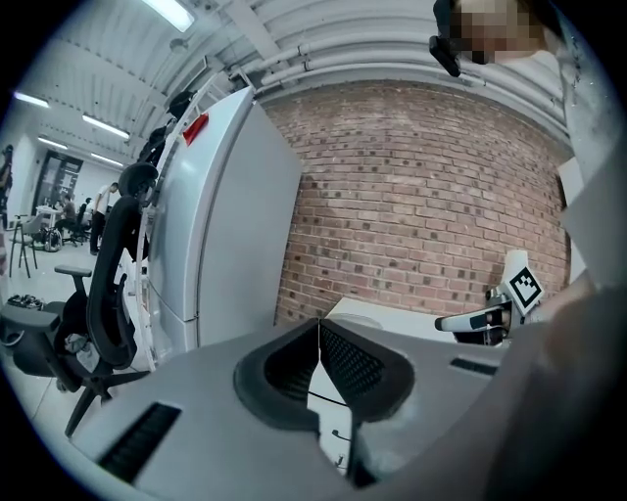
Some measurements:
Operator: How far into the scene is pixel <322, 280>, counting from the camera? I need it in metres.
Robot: 0.818 metres
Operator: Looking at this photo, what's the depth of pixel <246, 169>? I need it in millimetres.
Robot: 478 millimetres
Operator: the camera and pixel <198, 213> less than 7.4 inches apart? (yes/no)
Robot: no
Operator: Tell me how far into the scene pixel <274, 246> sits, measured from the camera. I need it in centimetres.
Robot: 73.1 centimetres
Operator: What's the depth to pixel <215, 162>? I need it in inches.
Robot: 13.9 inches
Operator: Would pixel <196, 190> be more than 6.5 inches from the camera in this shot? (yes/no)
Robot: yes
